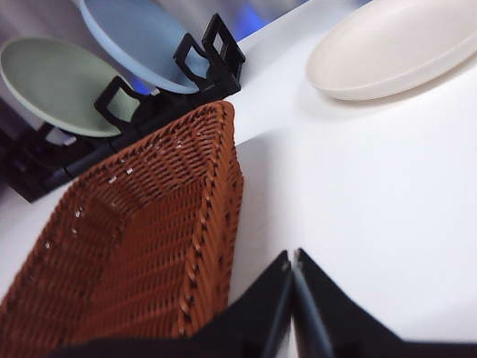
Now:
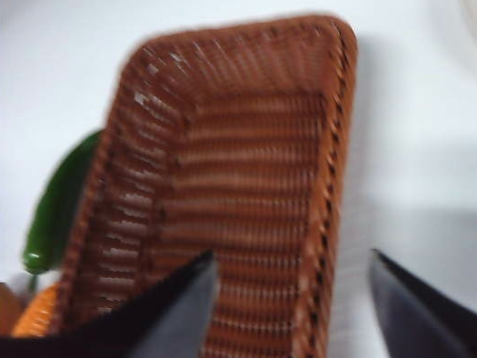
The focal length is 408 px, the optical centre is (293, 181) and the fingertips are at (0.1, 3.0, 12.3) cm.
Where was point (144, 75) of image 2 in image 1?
[82, 195]
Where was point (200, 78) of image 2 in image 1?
[130, 191]
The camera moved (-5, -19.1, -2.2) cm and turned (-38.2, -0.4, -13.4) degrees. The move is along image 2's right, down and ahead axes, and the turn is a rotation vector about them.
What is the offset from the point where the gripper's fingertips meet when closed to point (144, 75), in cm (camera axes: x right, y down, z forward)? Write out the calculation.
In image 1: (82, 195)
Lens distortion: small
Without the rotation = (82, 195) rotated by (38.2, 0.4, 13.4) degrees = (66, -188)
Shift in y = -188 - 75 = -263 px
Pixels from centre = -188 - 181 = -369 px
Depth = (focal length · move down - pixels from centre · move ahead) / shift = (408 · (-19.1) - (-369) · (-2.2)) / (-263) = (-7792.8 - 811.8) / (-263) = -8604.6 / (-263) = 32.7 cm
Right of the camera ≈ -11.8 cm
Down from the camera ≈ -8.4 cm
Offset = (right, down, depth) - fingertips = (-11.8, -8.4, 32.7) - (0.1, 3.0, 12.3) = (-11.9, -11.4, 20.4) cm
Would the fingertips close on that exact spot? no
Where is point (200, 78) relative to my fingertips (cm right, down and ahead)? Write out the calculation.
In image 1: (130, 191)
Lens distortion: small
Without the rotation = (130, 191) rotated by (38.2, 0.4, 13.4) degrees = (128, -177)
Shift in y = -177 - 78 = -255 px
Pixels from centre = -177 - 181 = -358 px
Depth = (focal length · move down - pixels from centre · move ahead) / shift = (408 · (-19.1) - (-358) · (-2.2)) / (-255) = (-7792.8 - 787.6) / (-255) = -8580.4 / (-255) = 33.6 cm
Right of the camera = (x - centre x) · depth / focal length = (200 - 293) · 33.6 / 408 = -7.7 cm
Down from the camera = (y - centre y) · depth / focal length = (78 - 181) · 33.6 / 408 = -8.5 cm
Offset = (right, down, depth) - fingertips = (-7.7, -8.5, 33.6) - (0.1, 3.0, 12.3) = (-7.8, -11.5, 21.3) cm
Would the fingertips close on that exact spot? no
